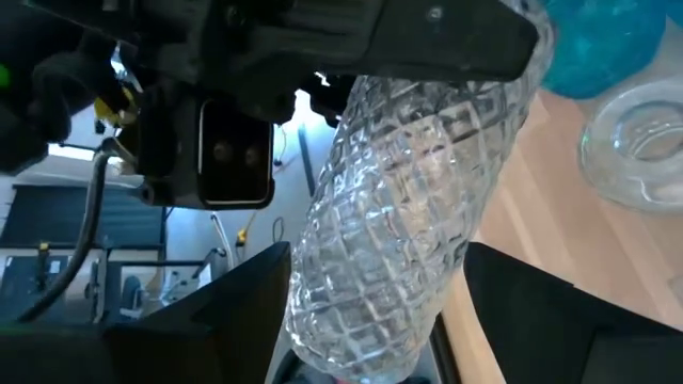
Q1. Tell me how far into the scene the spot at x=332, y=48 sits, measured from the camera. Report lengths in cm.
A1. 8.8cm.

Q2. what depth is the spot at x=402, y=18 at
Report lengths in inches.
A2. 3.3in.

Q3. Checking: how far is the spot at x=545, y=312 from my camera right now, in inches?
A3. 2.7in.

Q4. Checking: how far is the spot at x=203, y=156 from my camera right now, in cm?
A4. 13.7cm.

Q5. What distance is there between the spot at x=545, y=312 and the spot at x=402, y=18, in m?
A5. 0.073m.

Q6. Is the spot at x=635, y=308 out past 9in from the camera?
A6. Yes.

